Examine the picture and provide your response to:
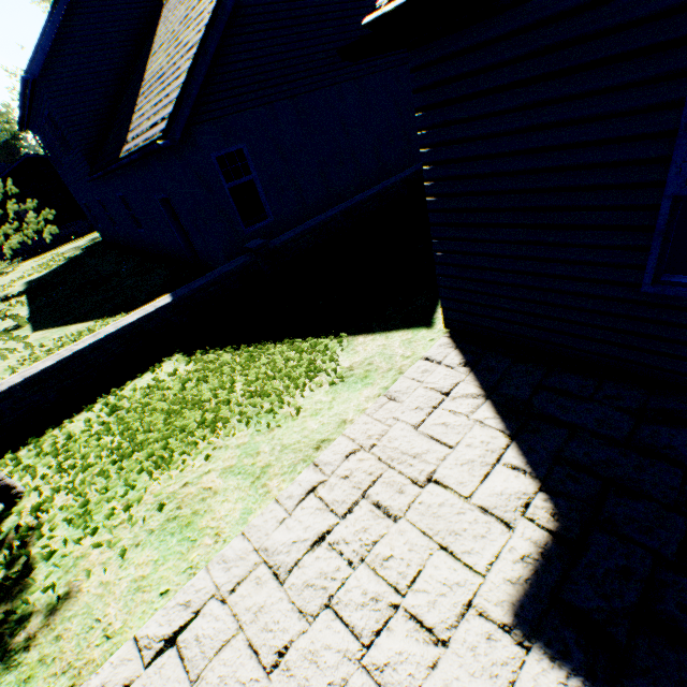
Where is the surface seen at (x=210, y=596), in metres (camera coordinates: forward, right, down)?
(2.85, -1.10, 2.09)

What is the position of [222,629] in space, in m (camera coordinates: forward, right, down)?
(2.62, -0.92, 2.19)

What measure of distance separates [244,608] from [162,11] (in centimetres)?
1898

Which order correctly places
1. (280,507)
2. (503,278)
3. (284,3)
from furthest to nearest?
(284,3) → (503,278) → (280,507)

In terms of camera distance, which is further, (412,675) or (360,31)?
(360,31)

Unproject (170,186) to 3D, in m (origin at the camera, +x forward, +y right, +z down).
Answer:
(9.36, -4.72, -4.28)

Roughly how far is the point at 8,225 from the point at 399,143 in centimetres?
1217

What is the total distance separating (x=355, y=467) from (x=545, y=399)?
6.75ft

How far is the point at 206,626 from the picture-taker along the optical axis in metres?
2.67

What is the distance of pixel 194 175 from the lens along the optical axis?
8.41 metres

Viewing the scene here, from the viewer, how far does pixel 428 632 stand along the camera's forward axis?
2.29 m

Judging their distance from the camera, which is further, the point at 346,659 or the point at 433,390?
the point at 433,390

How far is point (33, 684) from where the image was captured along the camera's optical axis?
105 inches

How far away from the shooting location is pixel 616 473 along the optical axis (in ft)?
9.06

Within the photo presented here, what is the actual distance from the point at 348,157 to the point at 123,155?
6664 millimetres

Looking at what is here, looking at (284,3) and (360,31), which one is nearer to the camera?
(284,3)

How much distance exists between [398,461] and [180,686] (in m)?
2.32

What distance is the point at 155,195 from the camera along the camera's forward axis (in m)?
10.7

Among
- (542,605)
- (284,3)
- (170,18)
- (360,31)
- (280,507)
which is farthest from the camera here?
(170,18)

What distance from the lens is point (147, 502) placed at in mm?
3830

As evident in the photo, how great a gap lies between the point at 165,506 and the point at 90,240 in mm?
28760

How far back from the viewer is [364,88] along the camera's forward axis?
11031 millimetres

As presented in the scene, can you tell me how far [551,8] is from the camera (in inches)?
94.7
